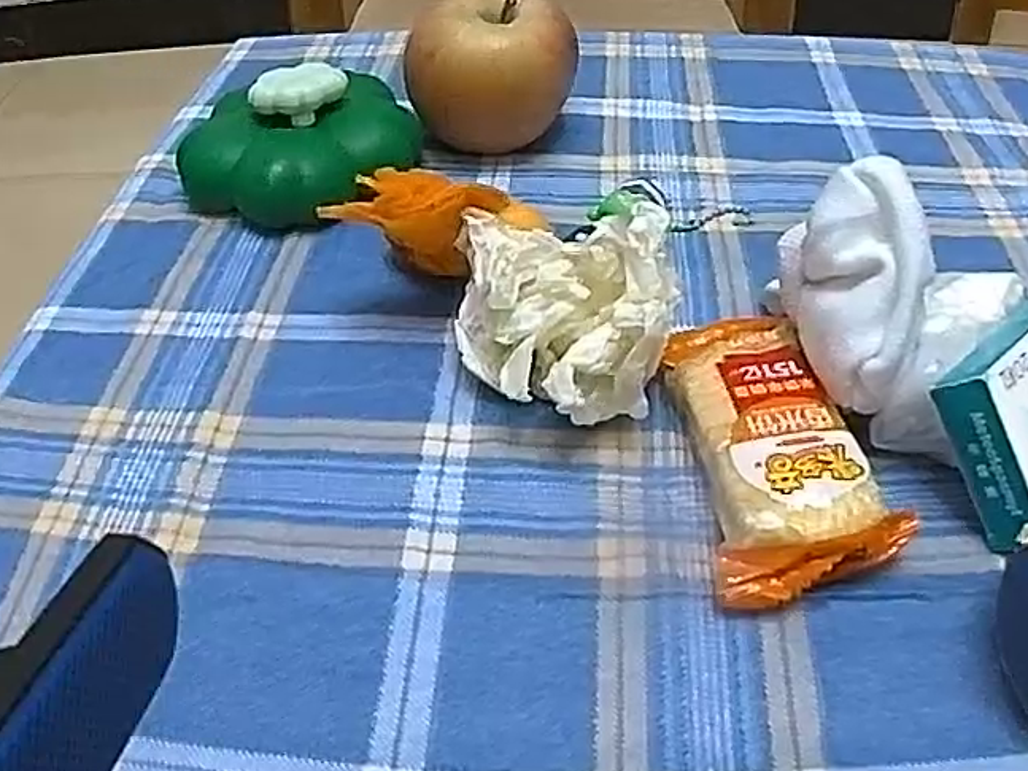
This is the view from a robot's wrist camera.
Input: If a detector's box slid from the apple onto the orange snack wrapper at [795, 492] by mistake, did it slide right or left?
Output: right
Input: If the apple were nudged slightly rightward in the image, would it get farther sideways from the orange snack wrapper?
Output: no
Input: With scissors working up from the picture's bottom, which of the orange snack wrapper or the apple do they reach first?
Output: the orange snack wrapper
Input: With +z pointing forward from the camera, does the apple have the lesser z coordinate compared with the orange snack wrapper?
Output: no
